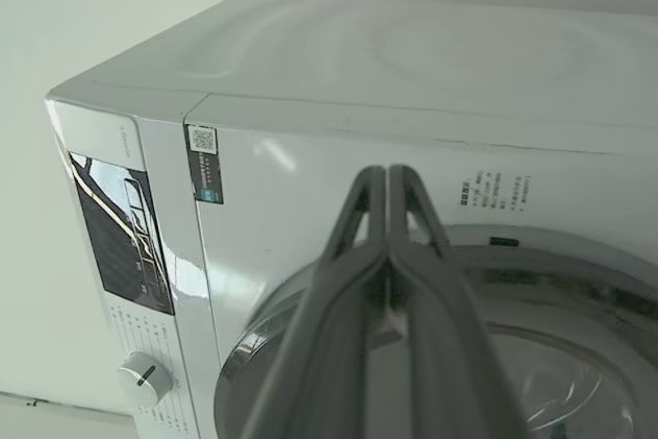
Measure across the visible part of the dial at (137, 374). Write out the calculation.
Physical size ≈ 5.0 cm
Endpoints: (125, 361), (160, 398)
Apparent size = √((160 − 125)² + (398 − 361)²) = 51 px
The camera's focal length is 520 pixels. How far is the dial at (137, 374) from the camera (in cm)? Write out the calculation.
Depth = focal length × physical size / apparent size = 520 × 5.0 / 51 = 51.0 cm
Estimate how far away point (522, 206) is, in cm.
36.2
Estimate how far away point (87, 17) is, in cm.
96.9
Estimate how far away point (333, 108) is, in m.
0.38
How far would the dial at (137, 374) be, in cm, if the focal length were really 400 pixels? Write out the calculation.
Depth = focal length × physical size / apparent size = 400 × 5.0 / 51 = 39.2 cm
